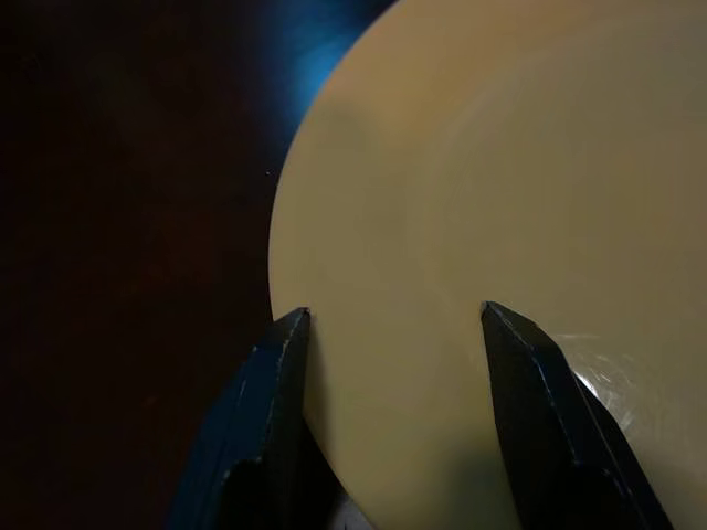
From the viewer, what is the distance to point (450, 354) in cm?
10.9

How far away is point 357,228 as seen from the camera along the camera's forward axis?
0.406ft

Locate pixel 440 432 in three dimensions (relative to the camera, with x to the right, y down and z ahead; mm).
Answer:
(17, 35, 94)

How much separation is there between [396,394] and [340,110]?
0.08m

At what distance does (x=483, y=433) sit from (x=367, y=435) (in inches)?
0.93

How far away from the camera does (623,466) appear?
2.62 inches

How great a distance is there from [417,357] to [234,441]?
5.3 cm

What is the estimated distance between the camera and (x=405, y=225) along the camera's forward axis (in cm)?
12.7

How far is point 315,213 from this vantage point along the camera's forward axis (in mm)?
122

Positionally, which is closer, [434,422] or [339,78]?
[434,422]

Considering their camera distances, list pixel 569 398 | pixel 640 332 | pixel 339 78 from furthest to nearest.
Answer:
pixel 339 78 > pixel 640 332 > pixel 569 398

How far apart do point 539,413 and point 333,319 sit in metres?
0.05

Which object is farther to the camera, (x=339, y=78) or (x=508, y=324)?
(x=339, y=78)

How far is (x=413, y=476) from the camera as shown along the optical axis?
90 millimetres

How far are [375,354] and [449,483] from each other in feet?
0.10

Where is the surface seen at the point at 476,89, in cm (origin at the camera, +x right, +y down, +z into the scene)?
(3.7, -5.4, 14.0)

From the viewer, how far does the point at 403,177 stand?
0.13 metres

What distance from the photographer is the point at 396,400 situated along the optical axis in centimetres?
10.1

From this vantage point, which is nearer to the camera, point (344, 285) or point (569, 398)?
point (569, 398)

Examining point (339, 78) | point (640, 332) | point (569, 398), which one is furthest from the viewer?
point (339, 78)

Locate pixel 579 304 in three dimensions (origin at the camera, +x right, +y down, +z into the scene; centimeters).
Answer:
(4.9, 0.9, 10.0)

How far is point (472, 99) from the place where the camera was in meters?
0.14

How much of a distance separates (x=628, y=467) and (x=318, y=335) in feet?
0.22
